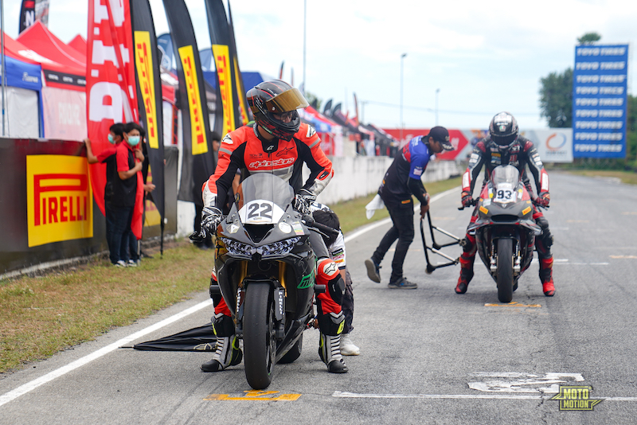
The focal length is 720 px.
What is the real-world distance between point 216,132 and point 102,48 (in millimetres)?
3049

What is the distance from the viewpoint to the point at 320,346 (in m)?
4.94

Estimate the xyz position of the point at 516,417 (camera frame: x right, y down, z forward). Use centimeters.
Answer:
(105, 108, 379)

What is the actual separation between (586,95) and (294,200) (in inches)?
2241

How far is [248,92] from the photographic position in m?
4.62

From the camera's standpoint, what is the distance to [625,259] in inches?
414

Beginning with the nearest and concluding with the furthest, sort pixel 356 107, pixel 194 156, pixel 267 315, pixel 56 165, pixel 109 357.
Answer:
pixel 267 315
pixel 109 357
pixel 56 165
pixel 194 156
pixel 356 107

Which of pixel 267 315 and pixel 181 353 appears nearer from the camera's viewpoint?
pixel 267 315

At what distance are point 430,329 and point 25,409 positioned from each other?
3379 mm

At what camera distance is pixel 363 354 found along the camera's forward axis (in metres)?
5.29

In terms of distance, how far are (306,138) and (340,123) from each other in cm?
4188

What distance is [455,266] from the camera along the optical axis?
1027cm

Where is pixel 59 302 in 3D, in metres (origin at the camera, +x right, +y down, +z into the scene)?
(-2.67, 0.92, 7.37)

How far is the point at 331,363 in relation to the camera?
189 inches

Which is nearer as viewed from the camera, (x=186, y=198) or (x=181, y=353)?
(x=181, y=353)

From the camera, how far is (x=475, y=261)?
10.7 meters

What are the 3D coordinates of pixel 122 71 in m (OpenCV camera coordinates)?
(-2.73, -1.96, 9.95)

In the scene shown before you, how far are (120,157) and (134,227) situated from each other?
3.30 feet

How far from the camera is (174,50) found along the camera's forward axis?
1140 centimetres

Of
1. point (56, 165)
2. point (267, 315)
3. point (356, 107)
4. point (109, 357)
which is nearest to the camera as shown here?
point (267, 315)

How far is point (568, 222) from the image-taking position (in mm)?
16453

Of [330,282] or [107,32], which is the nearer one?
[330,282]

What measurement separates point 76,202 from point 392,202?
14.0 feet
